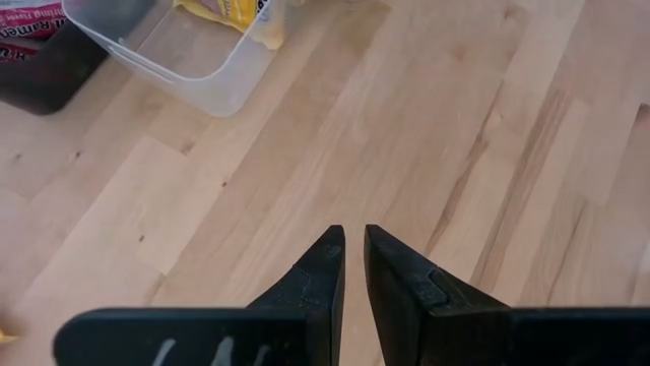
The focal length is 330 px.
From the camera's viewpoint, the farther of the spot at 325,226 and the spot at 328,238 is the spot at 325,226.
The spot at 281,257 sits 0.29 m from the camera.
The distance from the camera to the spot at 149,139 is 0.30 m.
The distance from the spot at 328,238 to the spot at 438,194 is 0.24 m.
